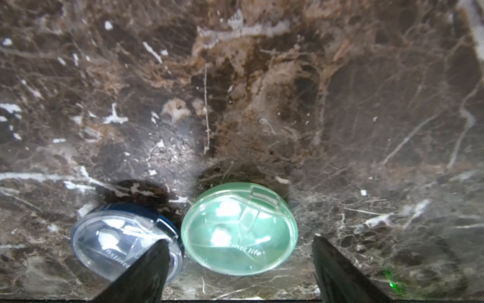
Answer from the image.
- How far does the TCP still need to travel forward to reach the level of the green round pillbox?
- About 0.5 inches.
